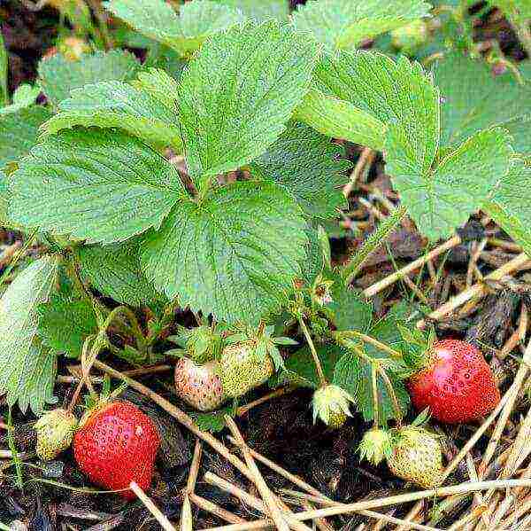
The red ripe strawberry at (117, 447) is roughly 3.1 cm across.
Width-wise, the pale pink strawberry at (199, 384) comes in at 1.8 cm.
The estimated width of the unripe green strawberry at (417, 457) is 1.9 cm.
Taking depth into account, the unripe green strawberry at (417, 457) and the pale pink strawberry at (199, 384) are 8.5 cm apart.
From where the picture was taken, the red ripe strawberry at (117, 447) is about 41.1 cm away.
